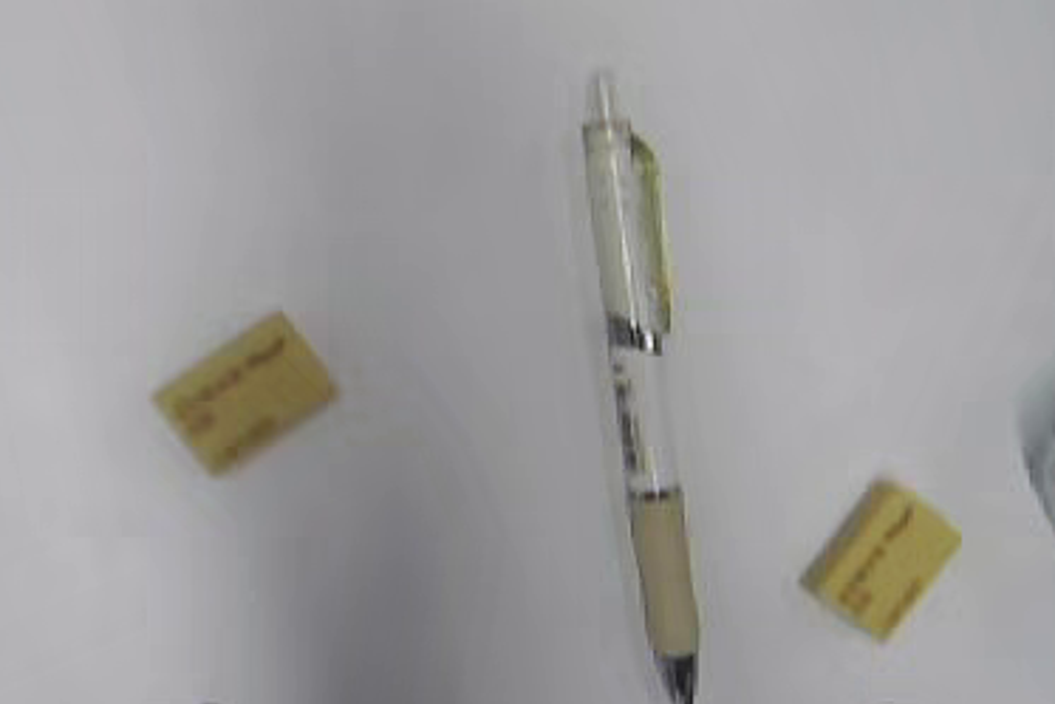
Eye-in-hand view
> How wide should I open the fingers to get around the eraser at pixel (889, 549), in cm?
3.1 centimeters
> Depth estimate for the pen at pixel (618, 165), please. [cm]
29.2 centimeters
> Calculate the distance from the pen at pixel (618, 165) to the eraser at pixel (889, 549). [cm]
10.5 centimeters
